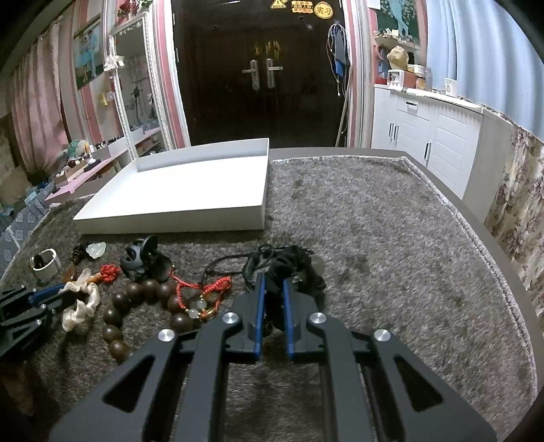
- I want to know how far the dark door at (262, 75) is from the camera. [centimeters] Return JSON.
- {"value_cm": 140.8}
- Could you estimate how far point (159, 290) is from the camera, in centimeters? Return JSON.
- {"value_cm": 16.1}
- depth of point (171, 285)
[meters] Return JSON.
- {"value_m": 0.166}
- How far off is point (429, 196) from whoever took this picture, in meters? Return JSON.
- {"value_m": 0.267}
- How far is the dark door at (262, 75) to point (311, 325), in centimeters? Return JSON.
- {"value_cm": 183.9}
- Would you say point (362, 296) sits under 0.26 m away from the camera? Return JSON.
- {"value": true}
